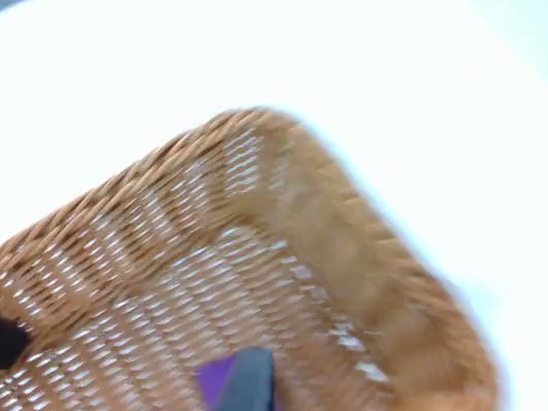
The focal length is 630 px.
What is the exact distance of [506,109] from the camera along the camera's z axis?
1.971ft

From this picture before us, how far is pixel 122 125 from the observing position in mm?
590

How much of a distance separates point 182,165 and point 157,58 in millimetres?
257

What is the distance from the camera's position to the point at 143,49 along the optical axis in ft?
2.077

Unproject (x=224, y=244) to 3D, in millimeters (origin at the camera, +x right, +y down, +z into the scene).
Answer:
(-42, 33, 531)

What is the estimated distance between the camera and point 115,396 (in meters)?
0.473

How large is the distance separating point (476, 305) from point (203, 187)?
0.791 feet

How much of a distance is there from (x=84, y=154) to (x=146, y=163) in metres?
0.206

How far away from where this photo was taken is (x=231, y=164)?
444 millimetres

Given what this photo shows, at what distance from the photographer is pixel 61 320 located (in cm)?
46.0

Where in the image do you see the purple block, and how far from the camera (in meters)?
(219,375), 0.481 meters

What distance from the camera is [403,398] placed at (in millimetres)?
456

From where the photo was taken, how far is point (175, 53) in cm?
63.1

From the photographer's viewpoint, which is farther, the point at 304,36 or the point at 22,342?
the point at 304,36

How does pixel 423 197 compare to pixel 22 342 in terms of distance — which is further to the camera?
pixel 423 197

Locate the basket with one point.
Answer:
(340,224)

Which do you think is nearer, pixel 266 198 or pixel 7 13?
pixel 266 198

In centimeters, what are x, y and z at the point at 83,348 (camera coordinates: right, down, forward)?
(-15.0, 11.3, 49.0)

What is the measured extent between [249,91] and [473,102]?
21.1 centimetres
